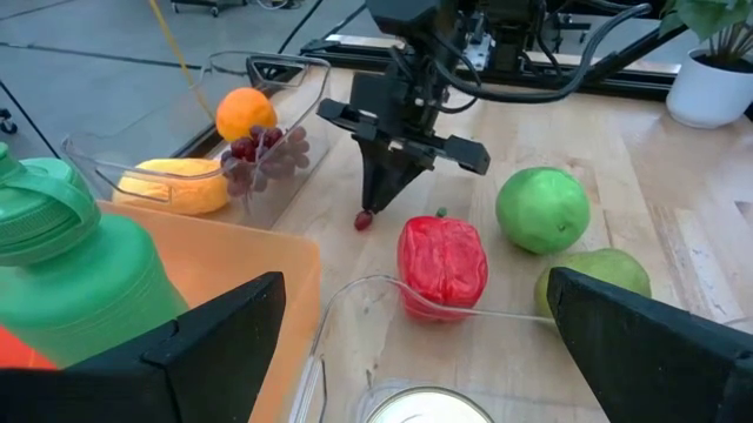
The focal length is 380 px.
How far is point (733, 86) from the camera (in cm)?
48.4
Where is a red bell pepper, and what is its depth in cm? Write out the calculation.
Pixel: (441, 264)
Edges: (398, 250), (488, 268)
Size in pixels = √((488 − 398)² + (268 − 250)²) = 92 px
Real size ≈ 6.9 cm
Distance = focal length × real size / size in pixels = 380 × 6.9 / 92 = 28.5 cm
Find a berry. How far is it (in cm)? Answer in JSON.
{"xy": [364, 220], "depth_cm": 38.7}
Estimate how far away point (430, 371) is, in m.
0.281
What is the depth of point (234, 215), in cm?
39.1
